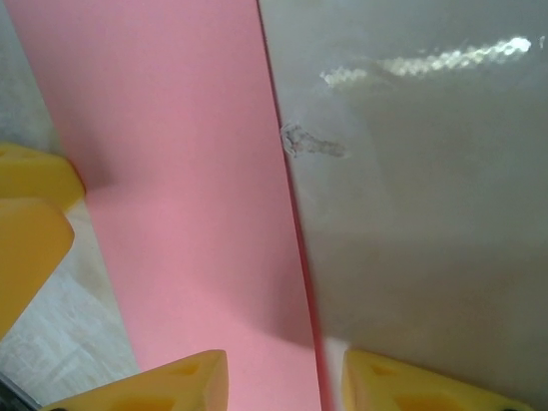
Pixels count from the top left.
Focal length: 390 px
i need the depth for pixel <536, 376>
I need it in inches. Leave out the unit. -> 2.5
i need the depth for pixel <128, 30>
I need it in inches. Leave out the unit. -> 3.7
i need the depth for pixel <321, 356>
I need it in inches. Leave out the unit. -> 3.7
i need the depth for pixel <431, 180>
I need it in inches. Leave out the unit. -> 2.5
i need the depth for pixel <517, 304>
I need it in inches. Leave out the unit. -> 2.4
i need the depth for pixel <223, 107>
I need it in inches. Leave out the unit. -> 3.3
